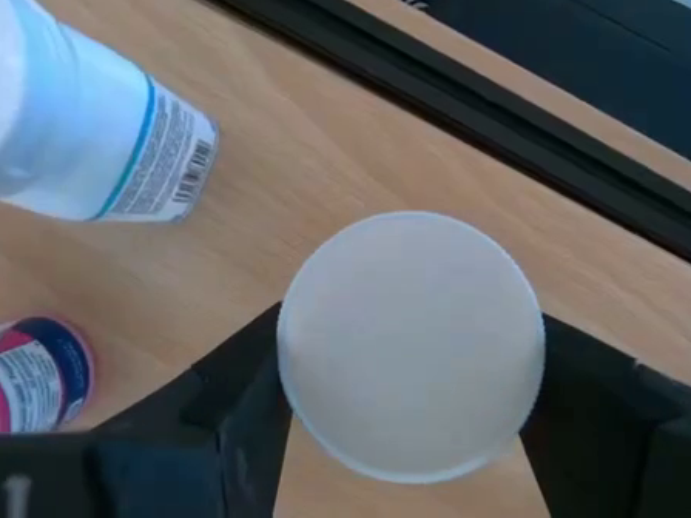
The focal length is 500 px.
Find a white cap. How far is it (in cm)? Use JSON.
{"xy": [411, 319], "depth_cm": 8.4}
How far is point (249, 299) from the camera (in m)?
0.159
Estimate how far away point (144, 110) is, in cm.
10.4
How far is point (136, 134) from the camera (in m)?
0.103
